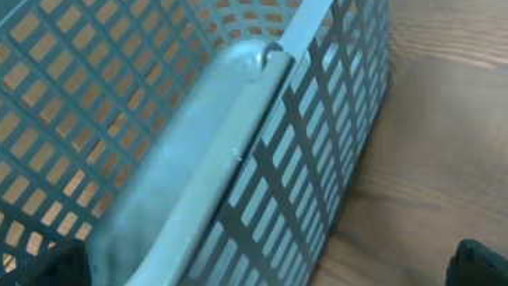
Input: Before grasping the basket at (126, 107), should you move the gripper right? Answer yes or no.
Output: No.
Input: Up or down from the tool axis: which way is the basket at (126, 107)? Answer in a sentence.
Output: For pointing at the basket at (126, 107), the required vertical shift in the tool frame is down.
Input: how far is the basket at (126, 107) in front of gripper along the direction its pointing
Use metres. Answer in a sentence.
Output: The fingertips would draw even with the basket at (126, 107) after a forward move of 0.360 m.
